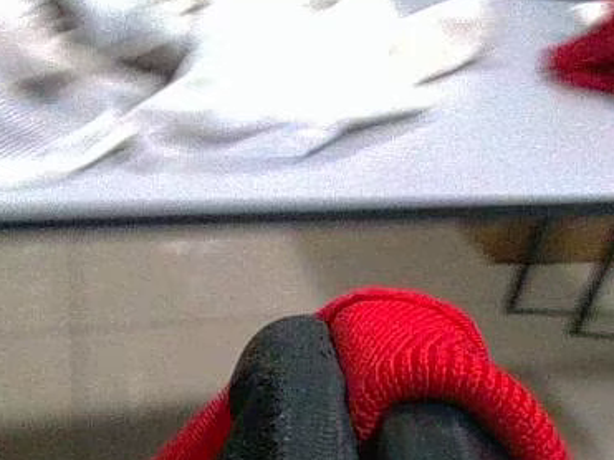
<question>Let me check the distance from the spot at pixel 128,181 to the red knit cloth at 449,361. Give it in millimetres.</question>
<answer>Approximately 322 mm.</answer>
<question>Identify the one closer to the camera: the red knit cloth at 449,361 or the spot at pixel 575,86.</question>
<answer>The red knit cloth at 449,361.</answer>
<question>Verify: the spot at pixel 363,7 has smaller depth from the camera than the spot at pixel 103,55.</question>
<answer>No.</answer>
